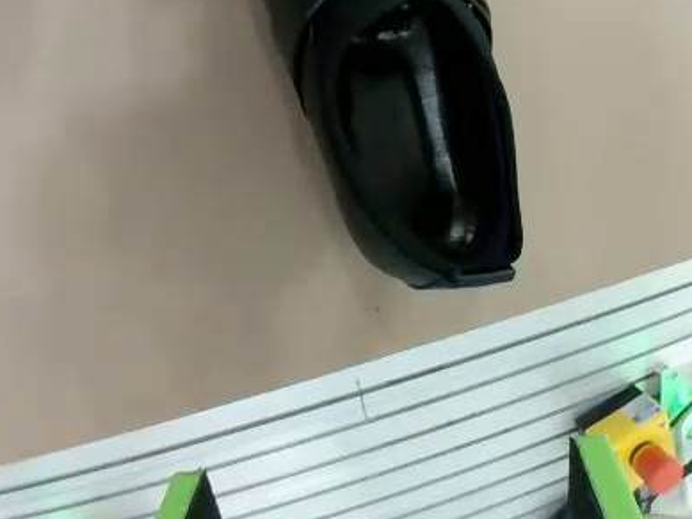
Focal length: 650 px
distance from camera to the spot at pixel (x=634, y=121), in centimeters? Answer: 35.8cm
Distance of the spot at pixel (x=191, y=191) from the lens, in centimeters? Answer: 31.2cm
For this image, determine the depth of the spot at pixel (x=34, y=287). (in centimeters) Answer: 30.8cm
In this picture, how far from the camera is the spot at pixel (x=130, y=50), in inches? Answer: 11.1in
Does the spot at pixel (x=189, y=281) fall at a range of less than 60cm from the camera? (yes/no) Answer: yes
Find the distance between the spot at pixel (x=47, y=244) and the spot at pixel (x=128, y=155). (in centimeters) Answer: 6.2cm
